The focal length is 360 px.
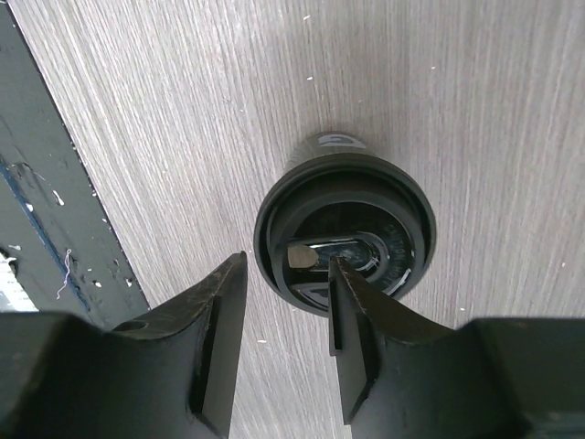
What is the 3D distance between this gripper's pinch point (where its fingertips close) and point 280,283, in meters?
0.023

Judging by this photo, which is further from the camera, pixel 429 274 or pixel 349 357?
pixel 429 274

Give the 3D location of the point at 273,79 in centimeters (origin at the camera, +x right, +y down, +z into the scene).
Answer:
(-1.3, -9.0, 23.1)

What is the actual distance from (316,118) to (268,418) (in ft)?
1.200

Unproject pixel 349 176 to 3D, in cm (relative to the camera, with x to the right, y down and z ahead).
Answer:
(2.4, -1.9, 15.6)

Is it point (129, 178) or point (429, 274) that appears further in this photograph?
point (429, 274)

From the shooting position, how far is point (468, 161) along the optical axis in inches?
10.14

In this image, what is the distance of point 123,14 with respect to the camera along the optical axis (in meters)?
0.213

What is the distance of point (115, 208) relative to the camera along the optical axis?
282 millimetres

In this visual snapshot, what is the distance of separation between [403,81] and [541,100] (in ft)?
0.308

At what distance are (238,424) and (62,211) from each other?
0.325 meters

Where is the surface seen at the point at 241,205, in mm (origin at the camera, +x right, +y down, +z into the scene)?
(-41, -11, 279)

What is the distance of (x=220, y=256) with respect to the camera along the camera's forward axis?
0.306 m

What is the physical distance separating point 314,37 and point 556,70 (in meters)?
0.155

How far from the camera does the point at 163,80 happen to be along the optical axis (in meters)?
0.232

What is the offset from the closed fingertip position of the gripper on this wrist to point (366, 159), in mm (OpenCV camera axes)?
(35, -44, 7)

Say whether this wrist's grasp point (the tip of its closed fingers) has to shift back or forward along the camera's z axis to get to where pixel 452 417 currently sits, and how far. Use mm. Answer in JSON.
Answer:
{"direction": "back", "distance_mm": 107}

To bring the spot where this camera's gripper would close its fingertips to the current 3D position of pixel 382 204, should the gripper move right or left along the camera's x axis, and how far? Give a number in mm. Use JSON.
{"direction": "right", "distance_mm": 40}

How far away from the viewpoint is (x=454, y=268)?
0.308 meters

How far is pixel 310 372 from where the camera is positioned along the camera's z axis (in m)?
0.385

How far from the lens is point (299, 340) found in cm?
35.8

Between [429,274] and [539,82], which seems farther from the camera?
[429,274]

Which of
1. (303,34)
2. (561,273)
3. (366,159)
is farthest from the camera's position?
(561,273)

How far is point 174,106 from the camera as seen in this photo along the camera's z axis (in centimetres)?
24.1

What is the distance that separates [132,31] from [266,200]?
14.6cm

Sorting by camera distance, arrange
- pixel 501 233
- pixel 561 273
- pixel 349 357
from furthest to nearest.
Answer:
pixel 561 273 → pixel 501 233 → pixel 349 357

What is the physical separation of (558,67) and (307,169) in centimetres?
19.0
